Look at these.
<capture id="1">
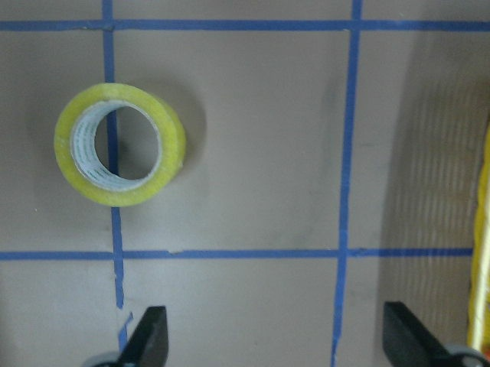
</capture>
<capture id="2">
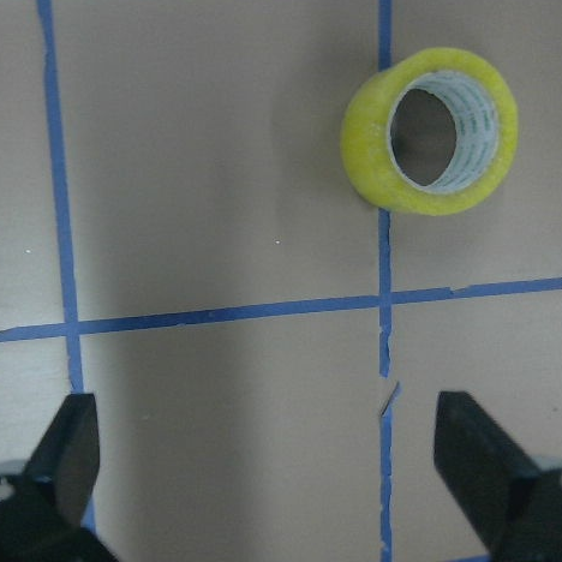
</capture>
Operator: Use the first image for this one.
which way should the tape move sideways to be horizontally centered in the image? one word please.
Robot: right
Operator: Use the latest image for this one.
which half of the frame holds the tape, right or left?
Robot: right
